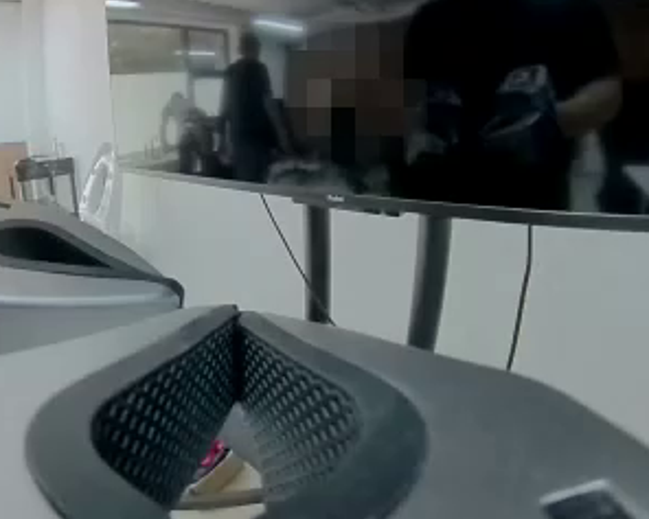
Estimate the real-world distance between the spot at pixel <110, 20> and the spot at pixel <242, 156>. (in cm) 53.3 cm
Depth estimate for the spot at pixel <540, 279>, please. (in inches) 31.1 in
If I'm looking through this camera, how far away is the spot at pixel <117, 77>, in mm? 569 mm
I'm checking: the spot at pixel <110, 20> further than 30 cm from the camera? yes
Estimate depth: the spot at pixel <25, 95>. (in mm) 2394 mm
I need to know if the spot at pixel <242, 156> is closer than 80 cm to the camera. yes
